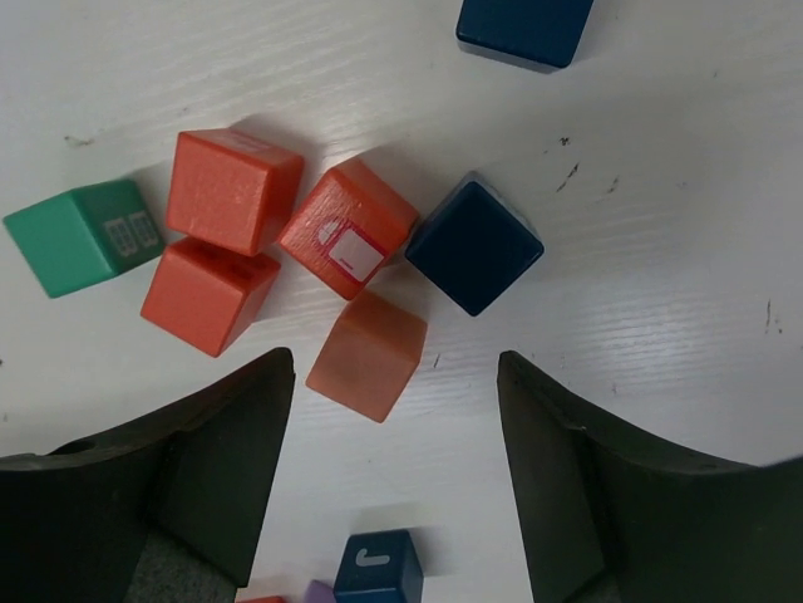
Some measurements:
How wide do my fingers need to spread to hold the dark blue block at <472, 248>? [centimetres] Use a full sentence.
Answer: The dark blue block at <472, 248> is approximately 3.0 centimetres in width.
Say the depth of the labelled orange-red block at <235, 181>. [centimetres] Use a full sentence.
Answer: The distance from the camera to the labelled orange-red block at <235, 181> is 14.1 centimetres.
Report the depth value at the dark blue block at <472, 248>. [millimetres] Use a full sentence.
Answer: The range from the camera to the dark blue block at <472, 248> is 140 millimetres.
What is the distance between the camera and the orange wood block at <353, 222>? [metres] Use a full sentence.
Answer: From the lens, the orange wood block at <353, 222> is about 0.140 metres away.
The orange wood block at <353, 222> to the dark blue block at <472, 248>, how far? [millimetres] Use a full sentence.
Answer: In the real scene, the orange wood block at <353, 222> and the dark blue block at <472, 248> are separated by 35 millimetres, point to point.
